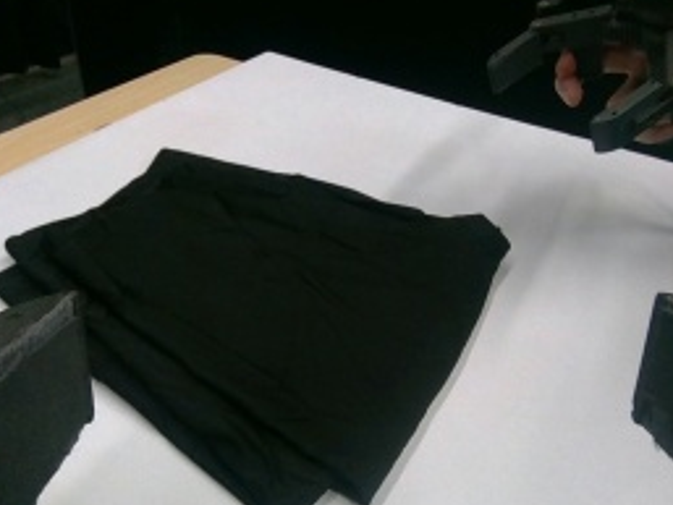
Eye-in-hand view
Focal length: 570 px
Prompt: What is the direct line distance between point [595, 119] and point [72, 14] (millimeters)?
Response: 1524 millimeters

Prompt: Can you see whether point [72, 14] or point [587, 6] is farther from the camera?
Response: Point [72, 14]

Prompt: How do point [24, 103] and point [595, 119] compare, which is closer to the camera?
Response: Point [595, 119]

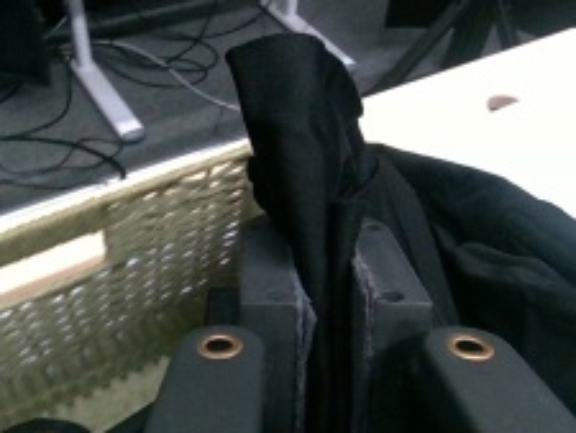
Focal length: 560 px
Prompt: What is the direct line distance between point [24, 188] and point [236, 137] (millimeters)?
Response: 566 millimeters

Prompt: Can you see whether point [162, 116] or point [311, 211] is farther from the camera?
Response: Point [162, 116]

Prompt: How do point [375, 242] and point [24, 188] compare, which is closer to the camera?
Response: Point [375, 242]

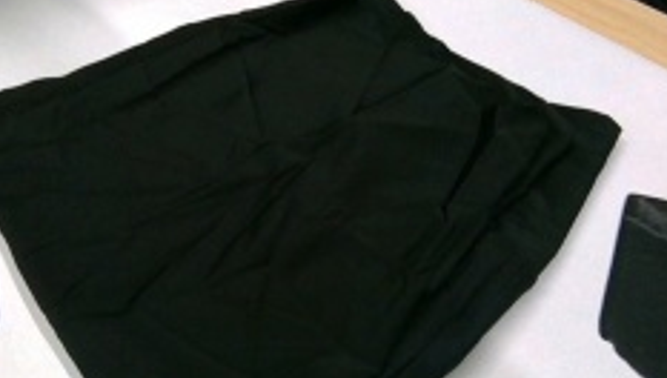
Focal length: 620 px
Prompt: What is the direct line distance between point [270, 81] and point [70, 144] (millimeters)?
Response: 113 millimeters

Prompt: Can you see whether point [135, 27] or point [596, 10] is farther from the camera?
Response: Point [596, 10]

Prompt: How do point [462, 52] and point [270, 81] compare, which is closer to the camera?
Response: Point [270, 81]

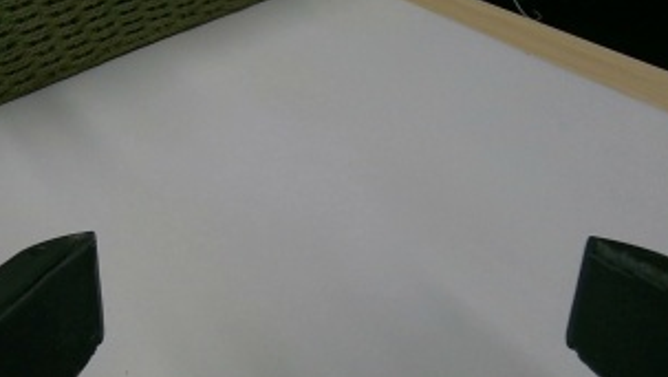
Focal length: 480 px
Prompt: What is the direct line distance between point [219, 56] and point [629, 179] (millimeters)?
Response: 314 millimeters

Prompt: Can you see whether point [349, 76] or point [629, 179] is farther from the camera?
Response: Point [349, 76]

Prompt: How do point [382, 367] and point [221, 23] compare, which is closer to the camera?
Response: Point [382, 367]

